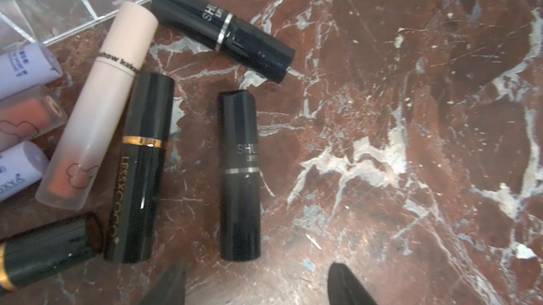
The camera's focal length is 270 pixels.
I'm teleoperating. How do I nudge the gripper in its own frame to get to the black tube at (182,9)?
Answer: 1.4 inches to the left, 3.1 inches up, 3.1 inches forward
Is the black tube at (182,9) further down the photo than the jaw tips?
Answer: no
